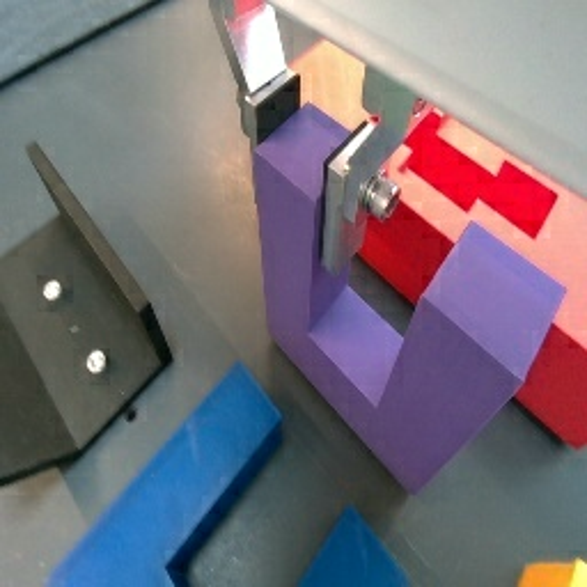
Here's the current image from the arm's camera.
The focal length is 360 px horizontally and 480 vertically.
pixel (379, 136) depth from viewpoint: 11.4 cm
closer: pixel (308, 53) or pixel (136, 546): pixel (136, 546)
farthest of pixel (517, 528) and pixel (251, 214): pixel (251, 214)
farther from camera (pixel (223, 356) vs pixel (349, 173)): pixel (223, 356)
